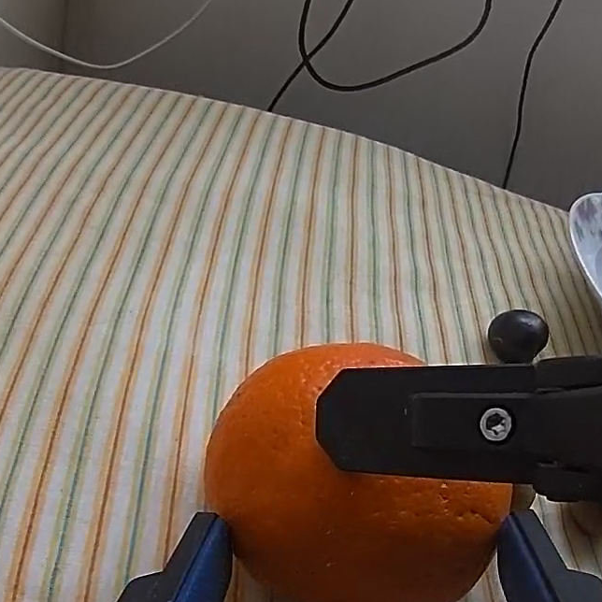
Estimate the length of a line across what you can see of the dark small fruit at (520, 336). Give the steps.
Real span ≈ 2.5 cm
Edge pixels: (487, 336), (549, 336)
Span in pixels = 549 − 487 = 62 px
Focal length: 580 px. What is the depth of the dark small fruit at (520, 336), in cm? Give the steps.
Distance from the camera = focal length × real span / span in pixels = 580 × 2.5 / 62 = 23.4 cm
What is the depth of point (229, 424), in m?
0.124
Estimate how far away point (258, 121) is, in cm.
28.9
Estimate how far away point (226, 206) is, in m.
0.235
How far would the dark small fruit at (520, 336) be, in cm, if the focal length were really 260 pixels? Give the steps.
Distance from the camera = focal length × real span / span in pixels = 260 × 2.5 / 62 = 10.5 cm
